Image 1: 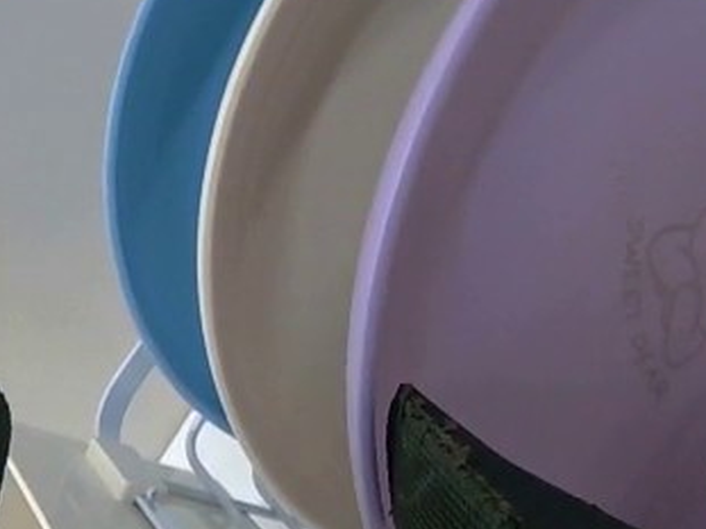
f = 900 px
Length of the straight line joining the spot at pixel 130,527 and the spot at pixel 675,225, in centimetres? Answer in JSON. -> {"value_cm": 15.8}
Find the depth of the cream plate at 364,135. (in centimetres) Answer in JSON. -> {"value_cm": 19.9}
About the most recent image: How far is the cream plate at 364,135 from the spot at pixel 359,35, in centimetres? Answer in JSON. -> {"value_cm": 2.2}
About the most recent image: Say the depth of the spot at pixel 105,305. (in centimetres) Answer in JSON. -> {"value_cm": 39.9}
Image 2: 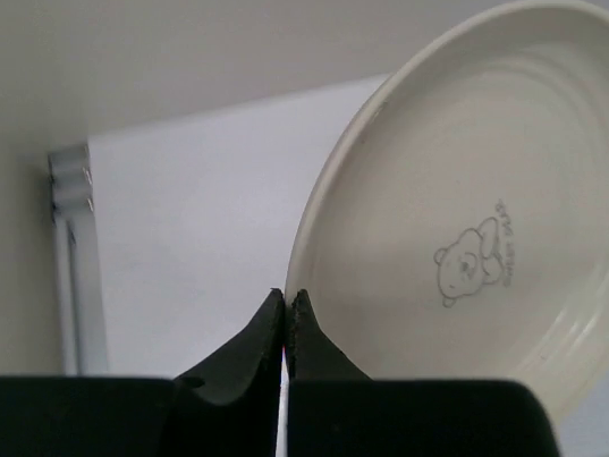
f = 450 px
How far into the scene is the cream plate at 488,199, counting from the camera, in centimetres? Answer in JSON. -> {"value_cm": 16.5}
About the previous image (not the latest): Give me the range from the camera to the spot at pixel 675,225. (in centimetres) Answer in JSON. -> {"value_cm": 18.5}
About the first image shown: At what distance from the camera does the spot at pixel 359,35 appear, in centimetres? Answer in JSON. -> {"value_cm": 18.7}
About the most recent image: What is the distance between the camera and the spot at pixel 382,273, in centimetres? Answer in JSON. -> {"value_cm": 15.6}
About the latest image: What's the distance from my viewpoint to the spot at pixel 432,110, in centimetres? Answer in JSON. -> {"value_cm": 15.4}
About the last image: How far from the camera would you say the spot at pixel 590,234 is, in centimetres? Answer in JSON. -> {"value_cm": 18.1}
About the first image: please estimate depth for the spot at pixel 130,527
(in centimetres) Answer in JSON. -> {"value_cm": 23.9}
